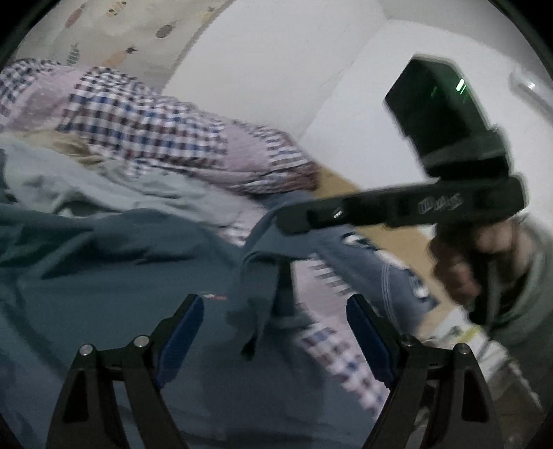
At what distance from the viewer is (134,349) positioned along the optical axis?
0.06 meters

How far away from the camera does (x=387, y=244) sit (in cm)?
101.3

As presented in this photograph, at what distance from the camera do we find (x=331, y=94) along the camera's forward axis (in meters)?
1.48

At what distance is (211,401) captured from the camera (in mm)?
150

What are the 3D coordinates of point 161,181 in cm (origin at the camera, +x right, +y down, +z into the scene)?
(-28.4, -11.3, 47.3)

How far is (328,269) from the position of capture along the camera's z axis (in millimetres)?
824

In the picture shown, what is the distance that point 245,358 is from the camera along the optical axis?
0.23 metres

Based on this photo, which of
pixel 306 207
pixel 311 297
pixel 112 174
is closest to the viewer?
pixel 306 207

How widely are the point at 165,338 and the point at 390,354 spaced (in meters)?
0.08

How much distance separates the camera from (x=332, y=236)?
2.996 ft

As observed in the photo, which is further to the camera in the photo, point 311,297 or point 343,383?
point 311,297

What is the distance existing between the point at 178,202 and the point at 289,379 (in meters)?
0.38

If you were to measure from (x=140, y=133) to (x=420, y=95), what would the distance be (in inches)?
28.77

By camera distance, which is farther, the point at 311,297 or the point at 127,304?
the point at 311,297

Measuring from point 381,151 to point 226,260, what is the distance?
122.8 centimetres

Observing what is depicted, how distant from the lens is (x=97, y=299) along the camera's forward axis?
173mm

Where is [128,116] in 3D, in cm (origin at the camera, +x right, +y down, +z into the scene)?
(-45.8, -34.9, 49.0)

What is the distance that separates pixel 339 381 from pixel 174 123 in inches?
33.18

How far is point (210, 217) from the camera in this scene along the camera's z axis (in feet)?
1.58

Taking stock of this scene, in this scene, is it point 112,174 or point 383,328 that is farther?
point 112,174

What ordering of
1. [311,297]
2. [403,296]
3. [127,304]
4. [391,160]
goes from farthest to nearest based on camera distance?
[391,160] → [403,296] → [311,297] → [127,304]

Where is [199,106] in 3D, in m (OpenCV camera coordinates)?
(-0.430, -0.681, 1.035)

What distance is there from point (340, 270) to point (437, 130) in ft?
2.48
